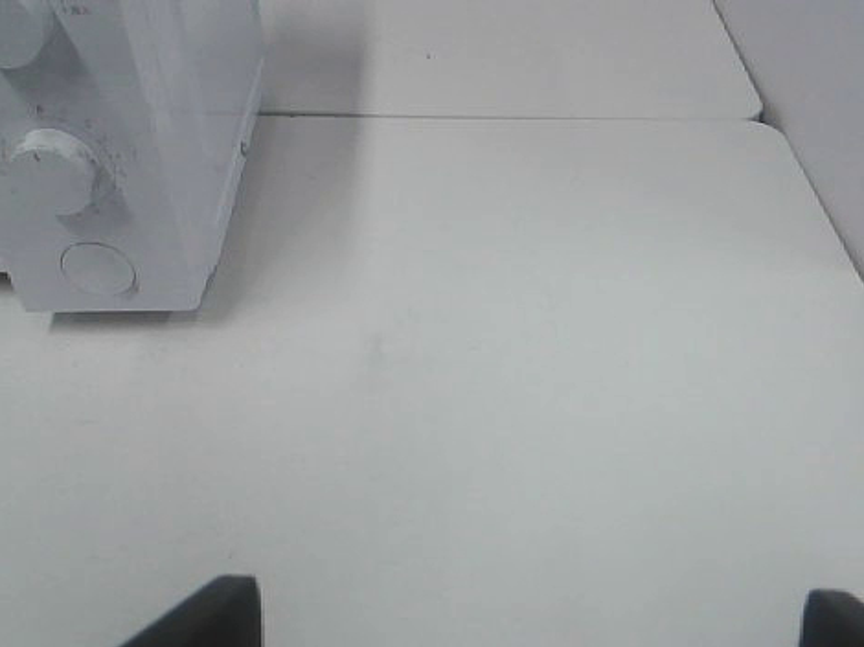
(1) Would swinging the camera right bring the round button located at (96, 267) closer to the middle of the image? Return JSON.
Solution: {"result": "no"}
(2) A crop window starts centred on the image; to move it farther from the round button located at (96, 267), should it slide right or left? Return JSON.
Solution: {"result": "right"}
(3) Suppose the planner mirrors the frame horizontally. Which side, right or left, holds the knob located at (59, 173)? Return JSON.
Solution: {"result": "right"}
